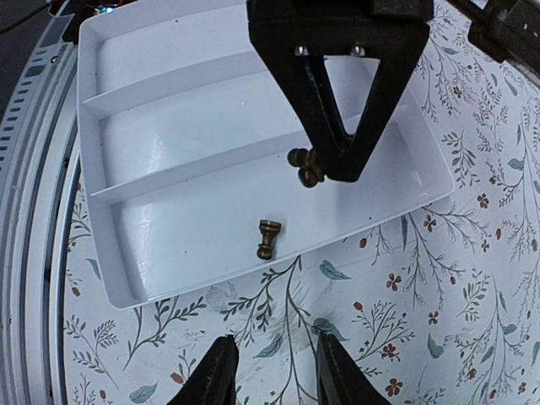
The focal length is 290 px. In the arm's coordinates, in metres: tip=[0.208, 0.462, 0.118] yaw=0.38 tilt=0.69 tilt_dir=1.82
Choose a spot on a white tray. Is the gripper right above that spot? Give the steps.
White tray: pixel (190, 128)
Going straight down, the gripper lands at: (259, 309)
Error right in the image ≈ -0.054 m
Error up in the image ≈ 0.139 m
Image right, in the arm's axes = (cos(yaw), sin(yaw)) = (cos(0.38), sin(0.38)) = (0.929, 0.371)
Image up, in the arm's axes = (-sin(yaw), cos(yaw)) = (-0.371, 0.929)
Move = error right * image right + error up * image up = -0.054 * (0.929, 0.371) + 0.139 * (-0.371, 0.929) = (-0.102, 0.109) m
New position = tip + move = (0.208, 0.462) + (-0.102, 0.109) = (0.106, 0.571) m
Length of the move = sqrt((-0.102)^2 + 0.109^2) = 0.149 m
Lined up (within 0.02 m)? 0.149 >= 0.02, so no
